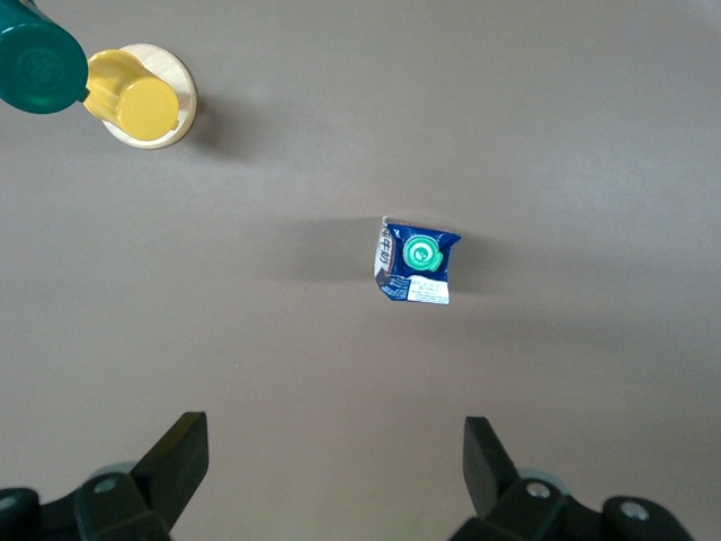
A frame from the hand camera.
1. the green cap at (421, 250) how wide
4 cm.
